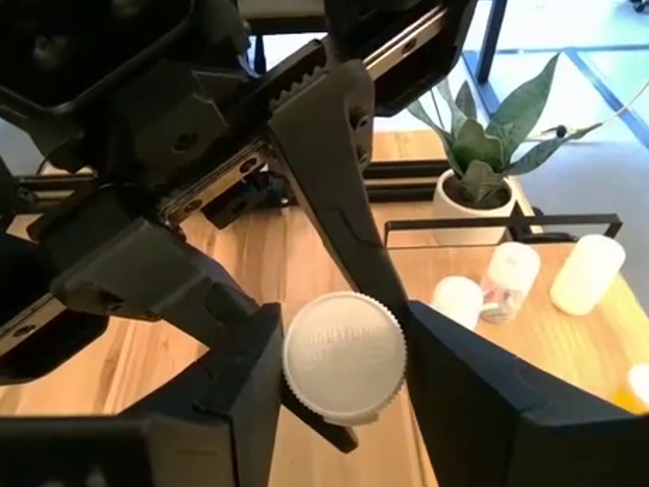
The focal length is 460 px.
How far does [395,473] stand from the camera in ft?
1.390

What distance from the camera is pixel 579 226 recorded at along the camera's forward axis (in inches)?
16.65

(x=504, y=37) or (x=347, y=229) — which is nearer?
(x=347, y=229)

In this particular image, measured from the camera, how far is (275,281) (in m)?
0.580

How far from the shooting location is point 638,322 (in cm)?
36.2

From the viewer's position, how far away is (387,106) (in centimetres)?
15.1

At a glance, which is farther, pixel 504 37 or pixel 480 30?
pixel 504 37

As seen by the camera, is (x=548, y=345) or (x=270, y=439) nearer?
(x=270, y=439)

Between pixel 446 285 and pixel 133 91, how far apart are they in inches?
9.95

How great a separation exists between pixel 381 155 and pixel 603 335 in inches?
18.33

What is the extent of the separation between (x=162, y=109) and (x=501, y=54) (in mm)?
3065

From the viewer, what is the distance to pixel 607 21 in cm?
305.8

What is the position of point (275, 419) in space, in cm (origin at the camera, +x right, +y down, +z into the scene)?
(-1.0, 3.5, 9.0)

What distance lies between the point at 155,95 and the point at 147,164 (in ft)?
0.058

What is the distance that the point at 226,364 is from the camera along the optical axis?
0.238 ft

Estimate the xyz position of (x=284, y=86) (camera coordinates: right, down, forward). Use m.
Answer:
(-0.011, -0.043, 0.124)

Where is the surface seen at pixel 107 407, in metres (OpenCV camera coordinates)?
(-0.226, 0.171, 0.466)

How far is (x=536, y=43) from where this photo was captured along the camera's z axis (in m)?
2.850

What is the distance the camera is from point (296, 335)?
3.89 inches

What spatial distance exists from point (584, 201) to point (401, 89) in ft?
6.724

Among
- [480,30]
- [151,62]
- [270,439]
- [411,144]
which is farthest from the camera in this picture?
[480,30]

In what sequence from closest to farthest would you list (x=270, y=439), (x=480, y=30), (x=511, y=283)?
(x=270, y=439) → (x=511, y=283) → (x=480, y=30)

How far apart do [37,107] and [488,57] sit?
276.3 centimetres
